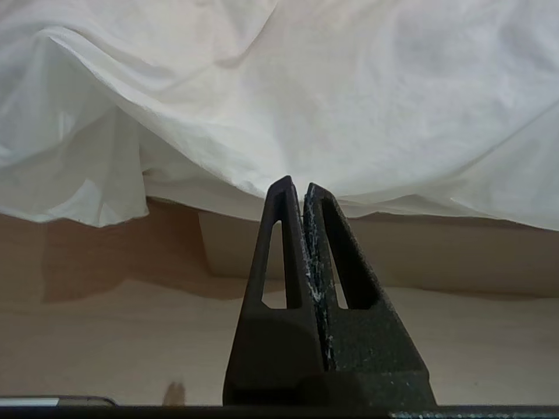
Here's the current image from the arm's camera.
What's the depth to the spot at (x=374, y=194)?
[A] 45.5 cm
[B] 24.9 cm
[A] 45.5 cm
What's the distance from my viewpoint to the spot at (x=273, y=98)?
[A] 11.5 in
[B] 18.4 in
[B] 18.4 in
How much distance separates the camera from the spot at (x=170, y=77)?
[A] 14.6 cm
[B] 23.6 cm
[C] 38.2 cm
[C] 38.2 cm
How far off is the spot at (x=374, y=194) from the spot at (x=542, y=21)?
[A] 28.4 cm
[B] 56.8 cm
[A] 28.4 cm
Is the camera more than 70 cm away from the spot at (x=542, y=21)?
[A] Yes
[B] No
[B] No
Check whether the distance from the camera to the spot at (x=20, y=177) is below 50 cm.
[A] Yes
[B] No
[A] Yes
